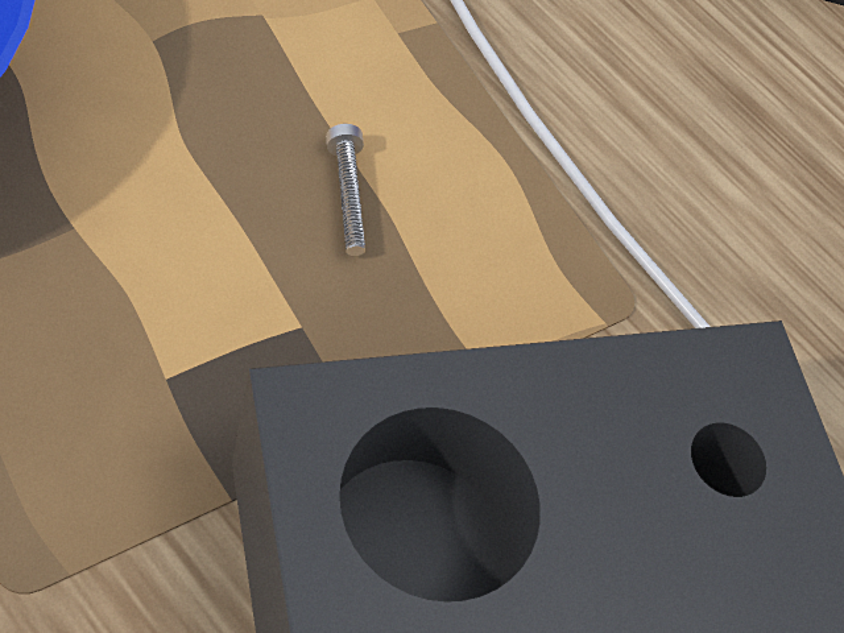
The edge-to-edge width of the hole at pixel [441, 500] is 1.8 in.
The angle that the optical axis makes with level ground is 57 deg.
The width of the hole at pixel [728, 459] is 0.7 in.
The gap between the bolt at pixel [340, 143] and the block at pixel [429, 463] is 2.4 in.
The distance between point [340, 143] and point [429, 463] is 4.5 in.
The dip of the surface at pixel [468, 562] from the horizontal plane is 0 deg.
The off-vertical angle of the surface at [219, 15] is 90 deg.
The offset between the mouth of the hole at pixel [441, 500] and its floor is 1.2 in.
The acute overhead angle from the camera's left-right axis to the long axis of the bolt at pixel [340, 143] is 84 deg.
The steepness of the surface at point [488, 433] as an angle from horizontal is 89 deg.
